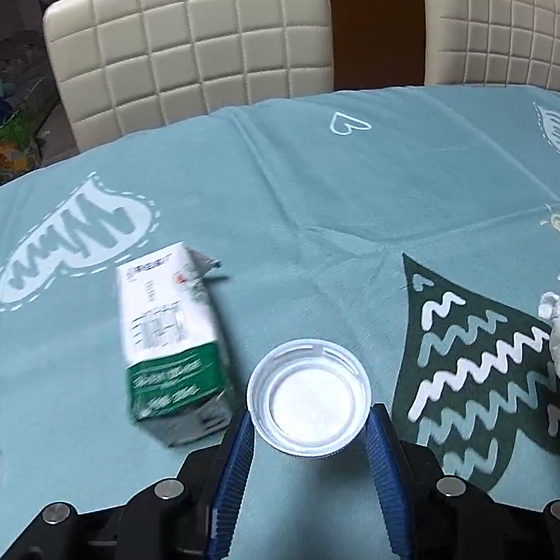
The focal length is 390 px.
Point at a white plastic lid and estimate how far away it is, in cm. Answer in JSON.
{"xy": [308, 397], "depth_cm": 12.6}
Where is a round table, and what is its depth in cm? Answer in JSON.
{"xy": [373, 187], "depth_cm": 29.6}
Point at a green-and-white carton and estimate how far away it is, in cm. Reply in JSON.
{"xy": [172, 344], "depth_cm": 17.1}
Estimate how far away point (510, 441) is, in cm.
17.7
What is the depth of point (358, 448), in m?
0.180
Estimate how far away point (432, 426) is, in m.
0.185
